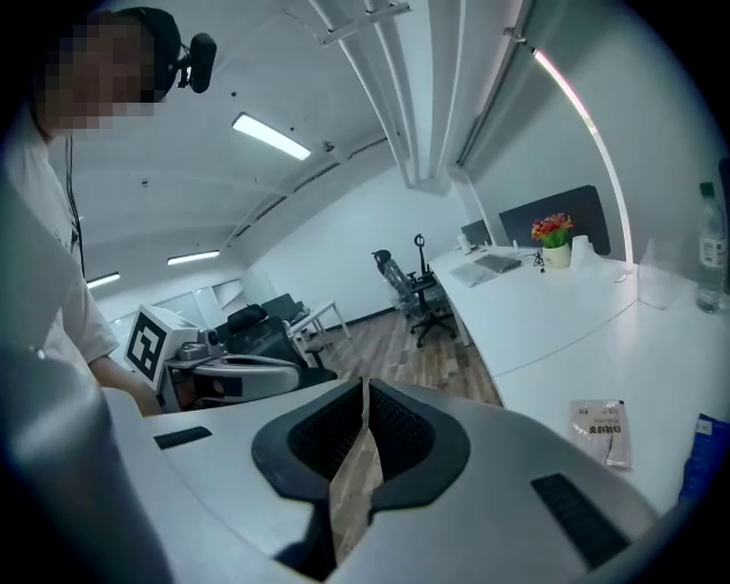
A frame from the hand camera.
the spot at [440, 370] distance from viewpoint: 1.3 m
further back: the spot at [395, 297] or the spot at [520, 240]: The spot at [395, 297]
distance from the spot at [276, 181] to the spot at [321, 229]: 1.4 m
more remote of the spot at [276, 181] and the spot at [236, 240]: The spot at [236, 240]
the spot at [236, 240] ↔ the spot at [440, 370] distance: 5.7 m
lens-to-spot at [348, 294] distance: 3.6 m
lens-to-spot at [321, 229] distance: 3.4 m
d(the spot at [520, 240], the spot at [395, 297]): 1.3 m
